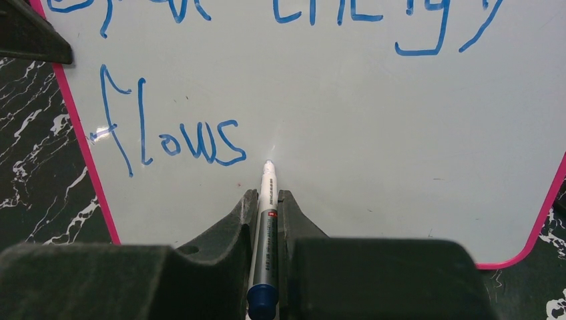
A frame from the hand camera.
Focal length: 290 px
* **nearest to cam (point (484, 137)|point (211, 223)):** Point (484, 137)
* **nearest to cam (point (473, 169)|point (522, 275)):** Point (473, 169)
* **nearest to cam (point (204, 257)|point (173, 154)):** Point (204, 257)
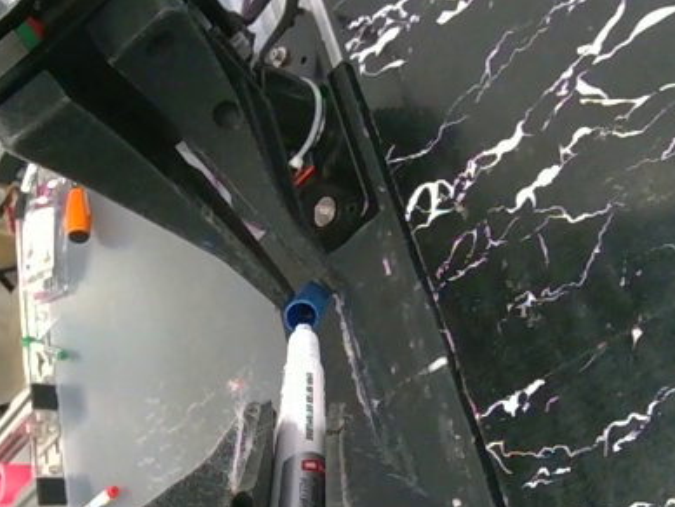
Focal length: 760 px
* **nearest to cam (point (529, 321)|point (305, 250)):** Point (305, 250)
* **nearest to cam (point (180, 246)|point (232, 258)):** Point (232, 258)
* **nearest to cam (point (449, 136)|point (587, 283)):** Point (587, 283)
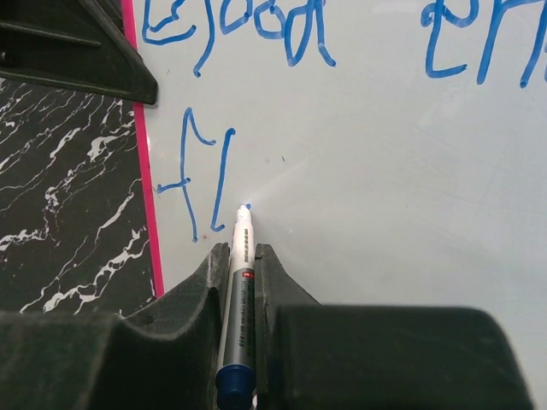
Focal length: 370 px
* **nearest to cam (point (179, 303)|point (538, 302)):** Point (179, 303)
* **nearest to cam (point (197, 154)|point (497, 137)):** Point (497, 137)
